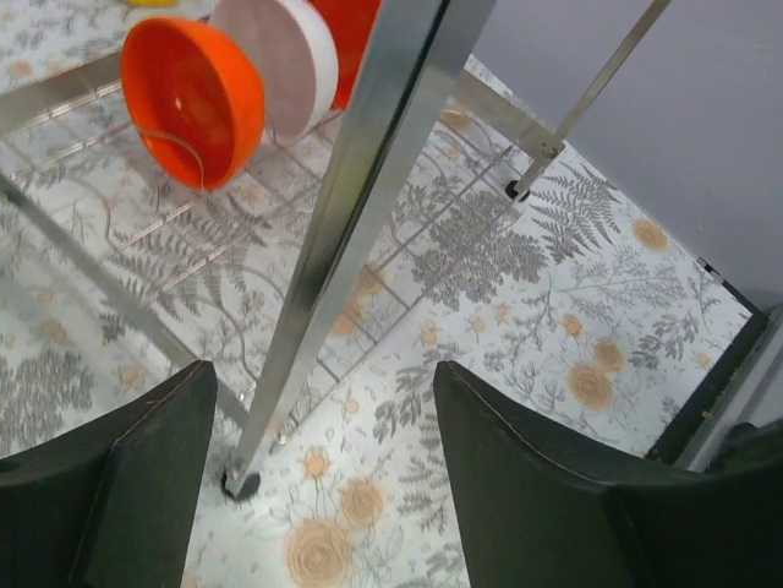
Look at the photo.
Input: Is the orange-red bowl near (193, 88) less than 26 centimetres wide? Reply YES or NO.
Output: YES
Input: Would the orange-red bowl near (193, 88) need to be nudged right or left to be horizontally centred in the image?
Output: right
